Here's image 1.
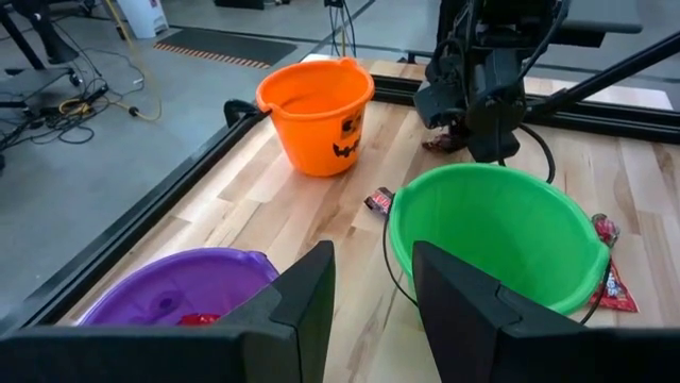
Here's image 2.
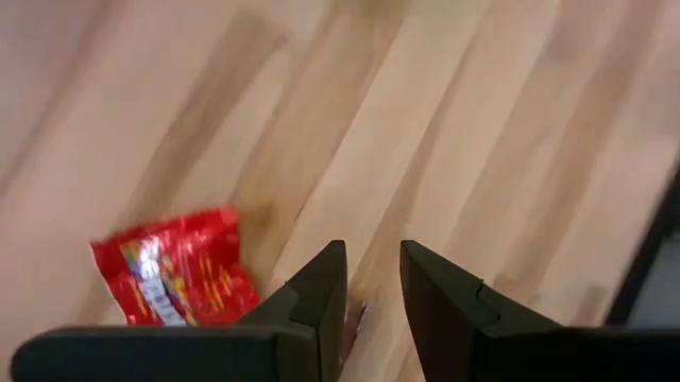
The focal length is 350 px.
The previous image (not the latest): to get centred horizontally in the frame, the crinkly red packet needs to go left.
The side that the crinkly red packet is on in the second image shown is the left.
